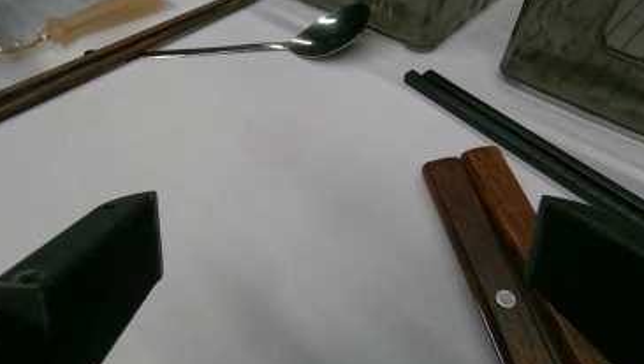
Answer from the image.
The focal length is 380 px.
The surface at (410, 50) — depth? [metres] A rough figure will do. 0.22 m.
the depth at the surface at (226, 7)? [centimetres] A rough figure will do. 26 cm.
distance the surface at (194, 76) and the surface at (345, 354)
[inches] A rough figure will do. 7 in.
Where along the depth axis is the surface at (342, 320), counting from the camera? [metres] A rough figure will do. 0.13 m.
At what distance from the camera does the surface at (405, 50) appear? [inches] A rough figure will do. 9 in.
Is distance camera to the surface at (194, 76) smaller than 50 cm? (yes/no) Yes.
